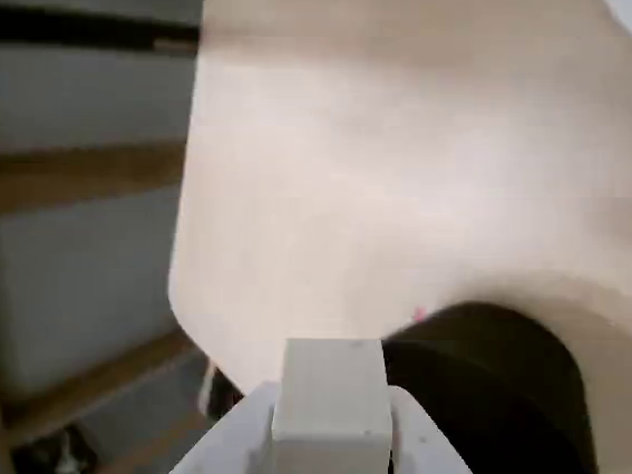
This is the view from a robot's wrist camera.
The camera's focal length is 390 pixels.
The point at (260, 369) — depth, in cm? 38.8 centimetres
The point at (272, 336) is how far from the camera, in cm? 36.7 centimetres
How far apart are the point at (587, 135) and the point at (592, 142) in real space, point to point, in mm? 4 millimetres
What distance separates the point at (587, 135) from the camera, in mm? 210 millimetres
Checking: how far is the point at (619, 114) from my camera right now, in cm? 20.1 centimetres
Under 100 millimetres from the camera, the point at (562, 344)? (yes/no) no
